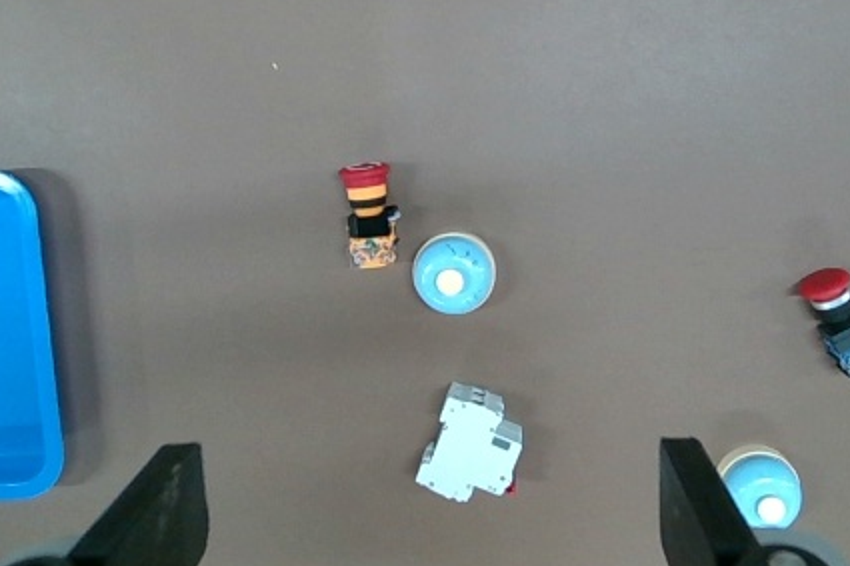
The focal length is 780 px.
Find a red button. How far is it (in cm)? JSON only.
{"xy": [827, 285], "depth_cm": 57.1}
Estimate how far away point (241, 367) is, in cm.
62.7
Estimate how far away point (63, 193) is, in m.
0.622
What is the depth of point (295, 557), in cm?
64.0
